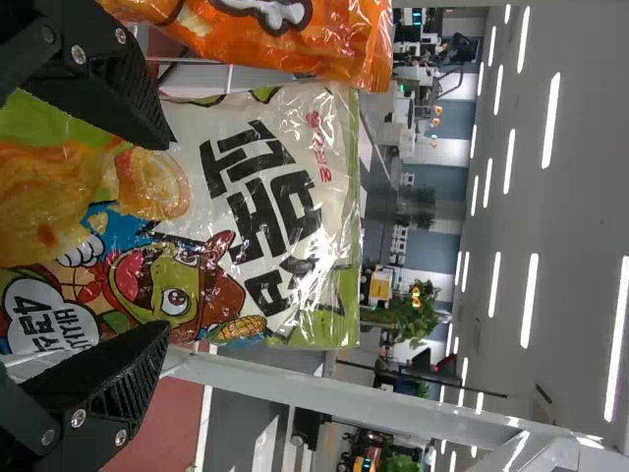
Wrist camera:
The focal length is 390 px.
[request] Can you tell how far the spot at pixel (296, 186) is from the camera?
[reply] 21.7 centimetres.
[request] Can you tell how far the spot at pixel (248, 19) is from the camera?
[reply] 20.9 centimetres.
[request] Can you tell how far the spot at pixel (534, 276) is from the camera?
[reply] 460.1 centimetres.
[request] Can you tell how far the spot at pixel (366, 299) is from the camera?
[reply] 689.1 centimetres.
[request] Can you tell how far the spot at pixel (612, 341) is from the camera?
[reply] 306.1 centimetres.
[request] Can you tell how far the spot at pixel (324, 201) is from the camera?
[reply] 22.5 centimetres.
